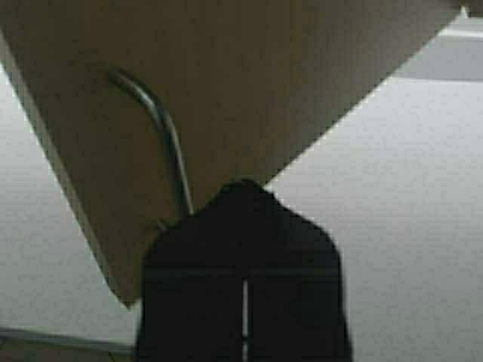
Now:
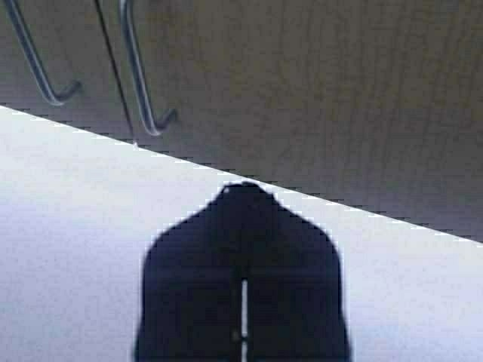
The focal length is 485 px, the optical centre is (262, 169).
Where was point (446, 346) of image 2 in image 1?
[340, 160]
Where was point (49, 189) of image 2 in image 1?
[5, 122]
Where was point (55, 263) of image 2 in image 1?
[25, 169]
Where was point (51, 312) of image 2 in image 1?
[32, 200]
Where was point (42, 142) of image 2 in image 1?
out of view
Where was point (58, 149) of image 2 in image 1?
[4, 94]
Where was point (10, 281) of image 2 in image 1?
out of view
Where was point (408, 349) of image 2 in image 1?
[314, 167]
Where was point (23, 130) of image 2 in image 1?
out of view
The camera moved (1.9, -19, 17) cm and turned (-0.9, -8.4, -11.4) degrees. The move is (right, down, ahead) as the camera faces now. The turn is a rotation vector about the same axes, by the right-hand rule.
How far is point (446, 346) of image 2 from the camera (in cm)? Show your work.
In image 1: (340, 160)
Lens distortion: small
With the camera's turn undone = (340, 160) rotated by (0.9, 8.4, 11.4) degrees = (416, 175)
Disparity in y = 175 - 346 = -171 px
Pixels from centre = 175 - 169 = 6 px
Depth = (focal length * move down - pixels from centre * move ahead) / disparity = (485 * (-19) - 6 * 17) / (-171) = (-9215 - 102) / (-171) = -9317 / (-171) = 54.5 cm
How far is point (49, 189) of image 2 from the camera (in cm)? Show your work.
In image 1: (5, 122)
Lens distortion: small
With the camera's turn undone = (5, 122) rotated by (0.9, 8.4, 11.4) degrees = (103, 77)
Disparity in y = 77 - 189 = -112 px
Pixels from centre = 77 - 169 = -92 px
Depth = (focal length * move down - pixels from centre * move ahead) / disparity = (485 * (-19) - (-92) * 17) / (-112) = (-9215 - (-1564)) / (-112) = -7651 / (-112) = 68.3 cm
